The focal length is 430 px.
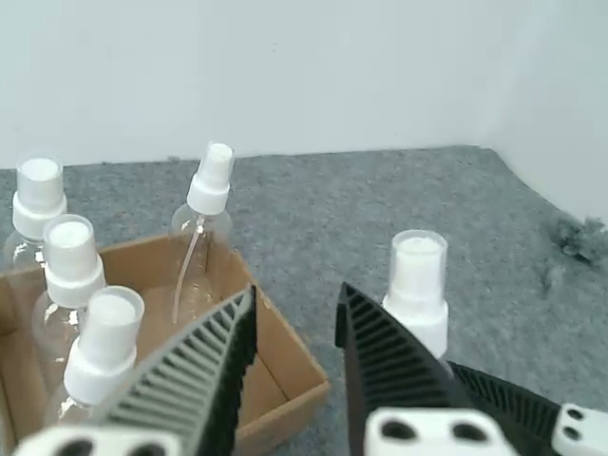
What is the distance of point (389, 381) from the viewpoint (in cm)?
8.5

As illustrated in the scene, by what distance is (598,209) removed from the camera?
0.593 metres

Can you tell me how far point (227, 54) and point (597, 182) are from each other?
1.698ft

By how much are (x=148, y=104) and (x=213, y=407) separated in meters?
0.464

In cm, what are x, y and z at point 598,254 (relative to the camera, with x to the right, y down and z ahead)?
(36.7, 2.8, 53.2)

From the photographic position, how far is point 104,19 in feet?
1.350

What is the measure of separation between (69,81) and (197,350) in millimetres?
435

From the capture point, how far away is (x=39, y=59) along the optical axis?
413mm

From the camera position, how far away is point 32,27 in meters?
0.395

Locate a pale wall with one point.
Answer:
[332,66]

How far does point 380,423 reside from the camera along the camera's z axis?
0.237 feet

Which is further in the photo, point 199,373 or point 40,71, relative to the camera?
point 40,71

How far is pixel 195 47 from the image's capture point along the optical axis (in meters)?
0.460

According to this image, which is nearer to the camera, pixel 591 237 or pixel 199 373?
pixel 199 373

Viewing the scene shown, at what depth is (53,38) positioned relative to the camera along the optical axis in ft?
1.333

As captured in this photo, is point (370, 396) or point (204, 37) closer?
point (370, 396)

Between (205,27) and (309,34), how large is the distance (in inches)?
4.66

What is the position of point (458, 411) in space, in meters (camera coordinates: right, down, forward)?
(0.028, 0.032, 0.076)
